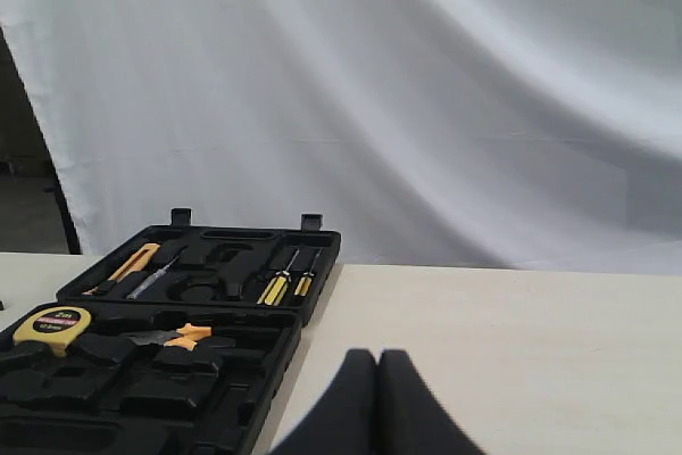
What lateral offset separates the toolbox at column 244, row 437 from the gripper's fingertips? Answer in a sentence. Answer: With respect to the gripper tips, the lateral displacement of the toolbox at column 244, row 437 is 8.3 centimeters to the left.
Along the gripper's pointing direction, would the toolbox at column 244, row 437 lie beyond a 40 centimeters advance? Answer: No
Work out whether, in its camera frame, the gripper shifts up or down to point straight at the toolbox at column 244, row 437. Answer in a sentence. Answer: For pointing at the toolbox at column 244, row 437, the required shift in the wrist image is down.
